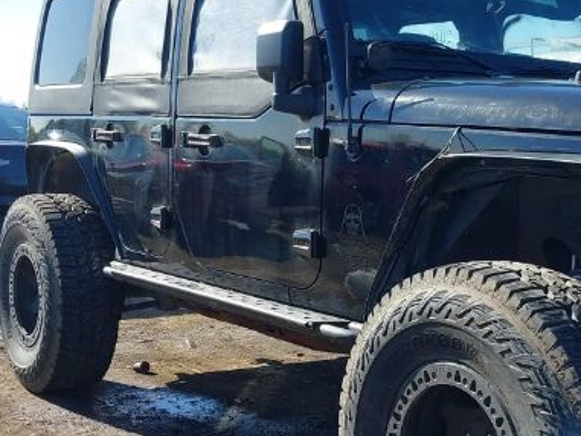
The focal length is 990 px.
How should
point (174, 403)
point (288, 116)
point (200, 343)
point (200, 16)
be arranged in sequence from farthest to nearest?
point (200, 343), point (174, 403), point (200, 16), point (288, 116)

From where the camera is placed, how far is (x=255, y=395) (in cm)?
528

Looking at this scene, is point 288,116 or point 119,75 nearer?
point 288,116

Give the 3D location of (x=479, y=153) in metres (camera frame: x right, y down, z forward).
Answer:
(0.54, -0.19, 2.81)

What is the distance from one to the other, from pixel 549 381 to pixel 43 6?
431cm

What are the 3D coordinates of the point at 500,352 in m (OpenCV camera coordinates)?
(0.54, 0.34, 2.48)

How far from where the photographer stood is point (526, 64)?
12.3ft

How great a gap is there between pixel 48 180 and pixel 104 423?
62.5 inches

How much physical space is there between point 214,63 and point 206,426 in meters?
1.71

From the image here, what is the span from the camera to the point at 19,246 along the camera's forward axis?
5.30 metres

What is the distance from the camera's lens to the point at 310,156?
11.6ft

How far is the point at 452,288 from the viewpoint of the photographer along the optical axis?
2.71 m

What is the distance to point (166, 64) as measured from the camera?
4.48 metres

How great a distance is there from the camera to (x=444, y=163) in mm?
2909

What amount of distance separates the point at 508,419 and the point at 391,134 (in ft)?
3.59

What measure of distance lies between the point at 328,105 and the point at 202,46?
1.01 meters

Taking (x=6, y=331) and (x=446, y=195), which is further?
(x=6, y=331)

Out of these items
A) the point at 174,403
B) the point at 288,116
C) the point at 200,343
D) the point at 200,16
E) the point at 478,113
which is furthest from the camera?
the point at 200,343

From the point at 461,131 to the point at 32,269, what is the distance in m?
3.05

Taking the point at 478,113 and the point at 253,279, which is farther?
the point at 253,279

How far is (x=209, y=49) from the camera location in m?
4.23

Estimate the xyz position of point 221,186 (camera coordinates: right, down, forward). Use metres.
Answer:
(-0.27, -0.12, 4.01)

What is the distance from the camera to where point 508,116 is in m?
2.83
